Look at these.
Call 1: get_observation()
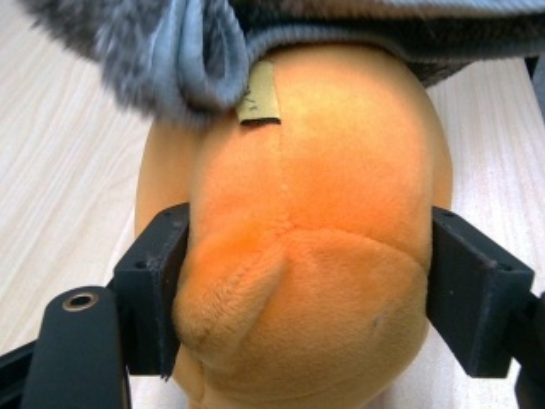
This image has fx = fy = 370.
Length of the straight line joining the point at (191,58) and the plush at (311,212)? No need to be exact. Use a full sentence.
Going straight from the point at (191,58) to the plush at (311,212) covers 5 centimeters.

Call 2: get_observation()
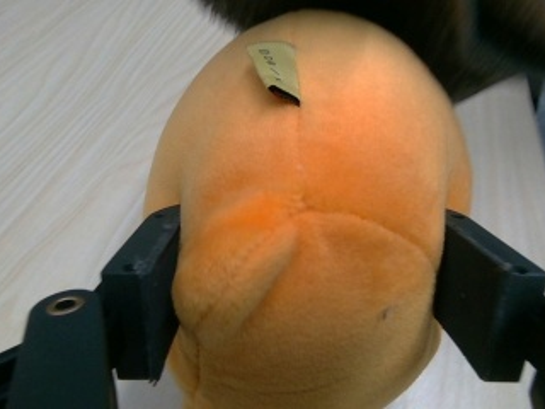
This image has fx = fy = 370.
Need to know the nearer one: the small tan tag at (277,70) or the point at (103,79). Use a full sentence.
Checking the small tan tag at (277,70) against the point at (103,79), the one with less depth is the small tan tag at (277,70).

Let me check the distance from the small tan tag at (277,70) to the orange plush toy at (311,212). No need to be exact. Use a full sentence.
Going straight from the small tan tag at (277,70) to the orange plush toy at (311,212) covers 3 centimeters.

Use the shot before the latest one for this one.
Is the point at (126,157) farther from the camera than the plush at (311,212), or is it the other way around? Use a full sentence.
In terms of distance to the camera, between the point at (126,157) and the plush at (311,212) the larger belongs to the point at (126,157).

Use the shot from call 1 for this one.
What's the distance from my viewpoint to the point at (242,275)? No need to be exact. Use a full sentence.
The z-distance from the camera to the point at (242,275) is 6 centimeters.

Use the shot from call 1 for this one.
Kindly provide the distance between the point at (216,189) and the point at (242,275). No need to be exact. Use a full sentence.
The real-world distance between the point at (216,189) and the point at (242,275) is approximately 2 centimeters.

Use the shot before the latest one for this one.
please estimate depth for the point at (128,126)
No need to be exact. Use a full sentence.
The distance between the camera and the point at (128,126) comes out to 27 centimeters.

